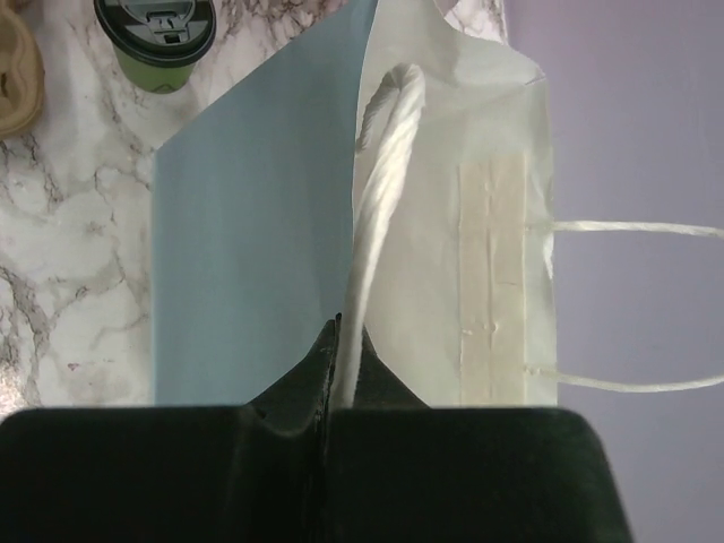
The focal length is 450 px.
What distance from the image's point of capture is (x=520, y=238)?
24.8cm

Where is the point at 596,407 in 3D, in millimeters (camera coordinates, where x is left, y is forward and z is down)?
(-320, 608, 185)

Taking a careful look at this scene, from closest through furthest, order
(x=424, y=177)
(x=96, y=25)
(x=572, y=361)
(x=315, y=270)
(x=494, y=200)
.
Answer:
(x=315, y=270)
(x=494, y=200)
(x=424, y=177)
(x=96, y=25)
(x=572, y=361)

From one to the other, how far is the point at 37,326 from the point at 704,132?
26.92 inches

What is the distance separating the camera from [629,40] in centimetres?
51.8

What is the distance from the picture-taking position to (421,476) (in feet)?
0.101

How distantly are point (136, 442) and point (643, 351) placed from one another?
0.630 metres

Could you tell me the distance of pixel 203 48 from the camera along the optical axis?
36.6 cm

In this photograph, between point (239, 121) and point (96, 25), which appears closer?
point (239, 121)

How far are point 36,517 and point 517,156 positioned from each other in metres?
0.253

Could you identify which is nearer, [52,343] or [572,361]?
[52,343]

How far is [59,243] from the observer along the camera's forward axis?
16.08 inches

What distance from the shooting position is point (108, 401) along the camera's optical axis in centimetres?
42.1

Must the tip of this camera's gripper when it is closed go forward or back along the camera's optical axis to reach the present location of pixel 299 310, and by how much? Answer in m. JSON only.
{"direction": "forward", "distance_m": 0.043}

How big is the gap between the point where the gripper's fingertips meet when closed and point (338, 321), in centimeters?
0.5

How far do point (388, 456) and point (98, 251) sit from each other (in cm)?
46.9

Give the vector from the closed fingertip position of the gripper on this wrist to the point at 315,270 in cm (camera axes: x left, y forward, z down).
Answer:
(1.4, 3.2, -2.1)

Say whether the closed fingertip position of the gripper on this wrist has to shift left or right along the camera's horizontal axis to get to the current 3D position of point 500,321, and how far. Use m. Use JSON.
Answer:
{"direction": "right", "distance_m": 0.085}

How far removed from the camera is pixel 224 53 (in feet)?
1.576

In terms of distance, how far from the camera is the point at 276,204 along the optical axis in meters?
0.206

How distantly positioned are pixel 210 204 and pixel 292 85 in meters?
0.105

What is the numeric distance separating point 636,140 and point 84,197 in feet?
1.987

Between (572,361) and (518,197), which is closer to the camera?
(518,197)

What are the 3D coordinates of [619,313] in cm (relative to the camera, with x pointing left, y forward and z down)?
(-32.6, 56.5, 5.1)

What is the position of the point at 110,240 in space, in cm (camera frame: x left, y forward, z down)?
(24.7, 42.7, -3.2)

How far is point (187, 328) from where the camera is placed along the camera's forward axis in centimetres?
30.5

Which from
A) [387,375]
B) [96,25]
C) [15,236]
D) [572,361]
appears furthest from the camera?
[572,361]
